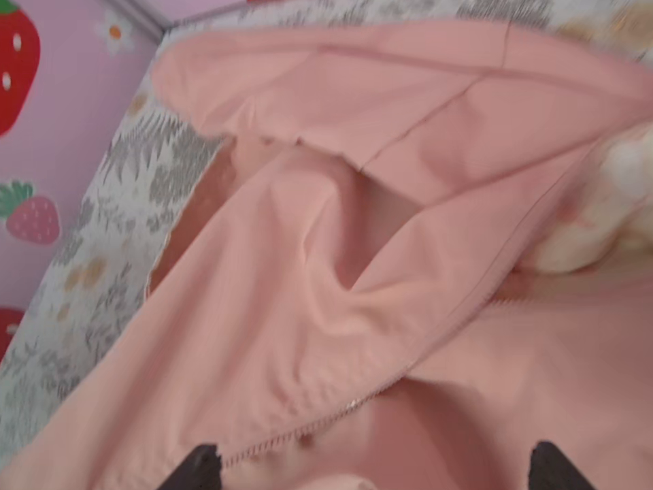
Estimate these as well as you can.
I'm trying to tell which is farther from the camera, pixel (130, 384) or pixel (201, 165).
[A] pixel (201, 165)
[B] pixel (130, 384)
Answer: [A] pixel (201, 165)
Report the depth value at pixel (632, 37).
[A] 27.5 cm
[B] 14.1 cm
Answer: [A] 27.5 cm
closer to camera: pixel (463, 325) or pixel (27, 339)?
[A] pixel (463, 325)
[B] pixel (27, 339)
Answer: [A] pixel (463, 325)
Which has the larger distance to the camera, pixel (139, 238) or pixel (629, 238)?
[A] pixel (629, 238)
[B] pixel (139, 238)
Answer: [B] pixel (139, 238)
Estimate the true distance between pixel (27, 339) and pixel (139, 238).
[A] 6.6 cm
[B] 9.3 cm
[C] 13.1 cm
[D] 18.4 cm
Answer: [D] 18.4 cm
